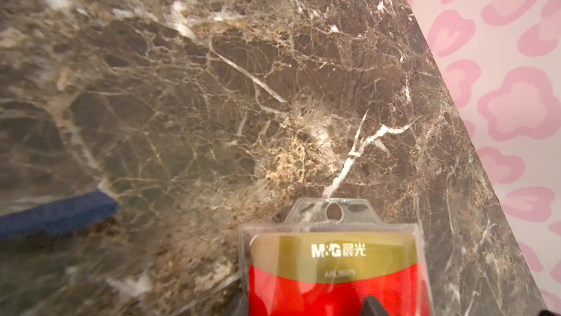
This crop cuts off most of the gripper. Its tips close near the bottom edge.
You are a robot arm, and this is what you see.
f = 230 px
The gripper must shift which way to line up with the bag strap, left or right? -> Left.
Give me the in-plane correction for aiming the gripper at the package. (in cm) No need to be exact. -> 1 centimetre right, then 1 centimetre up.
